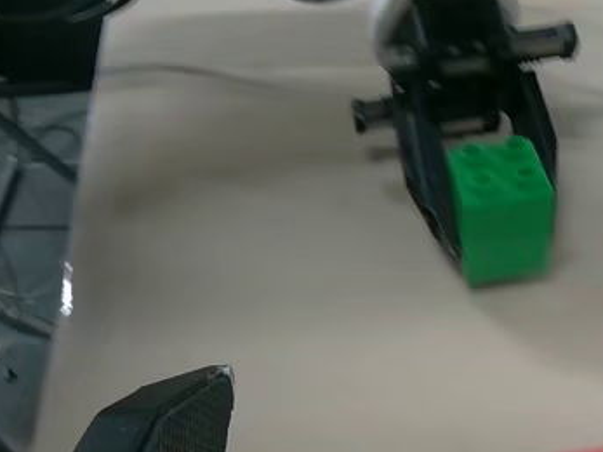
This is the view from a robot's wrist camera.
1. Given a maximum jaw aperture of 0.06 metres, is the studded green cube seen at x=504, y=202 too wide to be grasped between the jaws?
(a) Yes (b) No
b
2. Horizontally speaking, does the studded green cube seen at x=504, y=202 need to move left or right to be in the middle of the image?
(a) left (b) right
a
